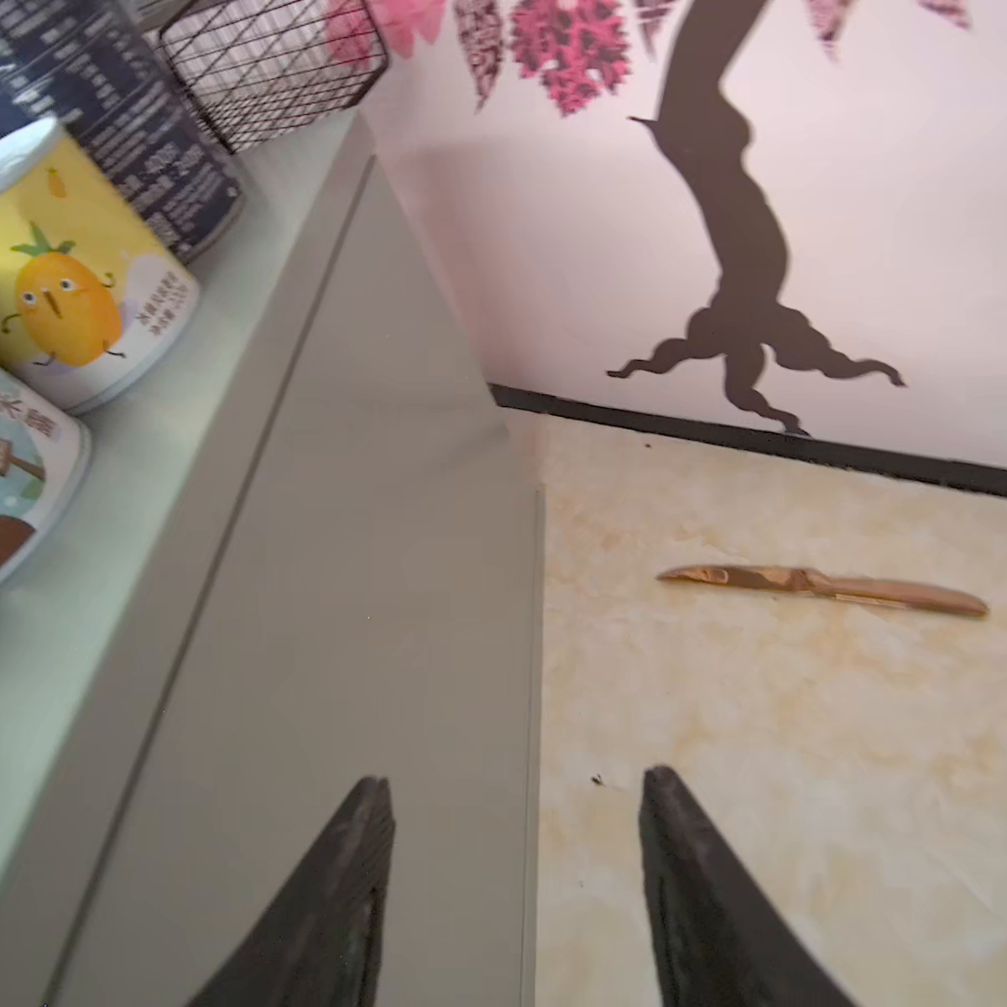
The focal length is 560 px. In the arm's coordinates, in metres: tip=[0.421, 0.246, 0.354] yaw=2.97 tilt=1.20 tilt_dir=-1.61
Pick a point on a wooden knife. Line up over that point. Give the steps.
Wooden knife: pixel (819, 588)
Going straight down, the gripper lands at: (686, 939)
Offset right in the image ≈ 0.138 m
Offset up in the image ≈ 0.191 m
Image right, in the arm's axes = (cos(yaw), sin(yaw)) = (cos(2.97), sin(2.97)) = (-0.985, 0.171)
Image up, in the arm's axes = (-sin(yaw), cos(yaw)) = (-0.171, -0.985)
Move = offset right × image right + offset up × image up = 0.138 × (-0.985, 0.171) + 0.191 × (-0.171, -0.985) = (-0.169, -0.165) m
New position = tip + move = (0.421, 0.246) + (-0.169, -0.165) = (0.252, 0.081) m
Length of the move = √((-0.169)² + (-0.165)²) = 0.236 m
Lined up already (within 0.02 m)? 0.236 ≥ 0.02, so no
